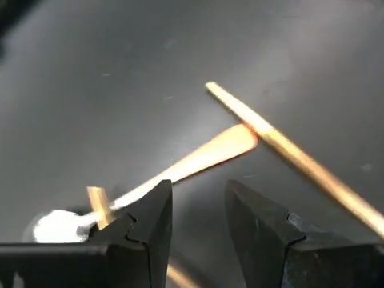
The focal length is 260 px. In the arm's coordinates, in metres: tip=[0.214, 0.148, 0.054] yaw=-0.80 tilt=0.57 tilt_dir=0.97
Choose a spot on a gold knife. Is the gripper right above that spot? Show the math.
Gold knife: pixel (293, 156)
Where the gripper would land: (202, 194)
Gap right in the image ≈ 0.053 m
Gap up in the image ≈ 0.021 m
Image right, in the arm's axes = (cos(yaw), sin(yaw)) = (cos(-0.80), sin(-0.80)) = (0.697, -0.717)
Image up, in the arm's axes = (-sin(yaw), cos(yaw)) = (0.717, 0.697)
Move = gap right × image right + gap up × image up = 0.053 × (0.697, -0.717) + 0.021 × (0.717, 0.697) = (0.052, -0.023) m
Goal = tip + move = (0.214, 0.148) + (0.052, -0.023) = (0.266, 0.125) m
Distance to move = √(0.052² + (-0.023)²) = 0.057 m
Lined up (within 0.02 m)? 0.057 ≥ 0.02, so no
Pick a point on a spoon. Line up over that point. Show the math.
Spoon: pixel (192, 163)
Where the gripper would land: (202, 194)
Gap right in the image ≈ -0.005 m
Gap up in the image ≈ 0.018 m
Image right, in the arm's axes = (cos(yaw), sin(yaw)) = (cos(-0.80), sin(-0.80)) = (0.697, -0.717)
Image up, in the arm's axes = (-sin(yaw), cos(yaw)) = (0.717, 0.697)
Move = gap right × image right + gap up × image up = -0.005 × (0.697, -0.717) + 0.018 × (0.717, 0.697) = (0.009, 0.016) m
Goal = tip + move = (0.214, 0.148) + (0.009, 0.016) = (0.223, 0.164) m
Distance to move = √(0.009² + 0.016²) = 0.018 m
Lined up to begin with (within 0.02 m)? 0.018 < 0.02, so yes
